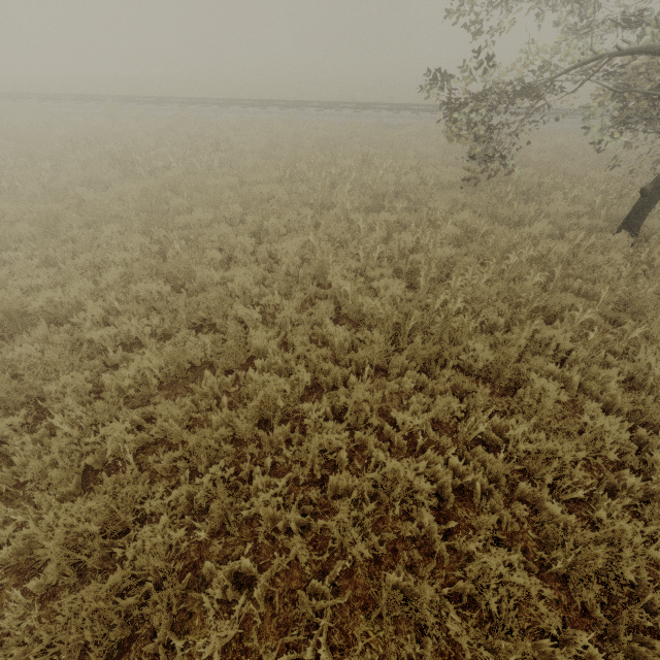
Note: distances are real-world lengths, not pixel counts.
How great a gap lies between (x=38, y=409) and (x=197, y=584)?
11.2 ft

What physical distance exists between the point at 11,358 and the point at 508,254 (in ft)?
30.2

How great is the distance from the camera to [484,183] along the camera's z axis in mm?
10477

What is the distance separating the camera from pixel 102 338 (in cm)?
529

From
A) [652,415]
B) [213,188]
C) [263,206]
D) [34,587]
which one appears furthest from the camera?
[213,188]

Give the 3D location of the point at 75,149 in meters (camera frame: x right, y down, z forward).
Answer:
(-9.95, -7.09, 12.92)

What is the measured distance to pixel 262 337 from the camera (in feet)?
17.3

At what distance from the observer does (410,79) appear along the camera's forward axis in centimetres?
3384

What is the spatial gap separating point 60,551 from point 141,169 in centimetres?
1101

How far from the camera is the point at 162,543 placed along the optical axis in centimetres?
317

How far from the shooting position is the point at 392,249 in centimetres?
756

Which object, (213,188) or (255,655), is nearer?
(255,655)

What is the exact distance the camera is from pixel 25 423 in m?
4.22

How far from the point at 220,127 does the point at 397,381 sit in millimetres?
16931

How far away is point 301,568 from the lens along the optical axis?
3.29 m

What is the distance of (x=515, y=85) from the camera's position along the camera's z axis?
27.6ft

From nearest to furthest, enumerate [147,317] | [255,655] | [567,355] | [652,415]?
[255,655], [652,415], [567,355], [147,317]

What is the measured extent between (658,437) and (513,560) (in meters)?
2.84

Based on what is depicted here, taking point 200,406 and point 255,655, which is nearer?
point 255,655

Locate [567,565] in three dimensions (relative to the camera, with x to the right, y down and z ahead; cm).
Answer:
(235, 233, 326)

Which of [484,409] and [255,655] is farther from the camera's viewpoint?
[484,409]

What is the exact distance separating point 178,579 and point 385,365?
3597 mm

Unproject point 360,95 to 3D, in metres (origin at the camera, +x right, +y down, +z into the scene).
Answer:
(2.33, -17.95, 25.25)
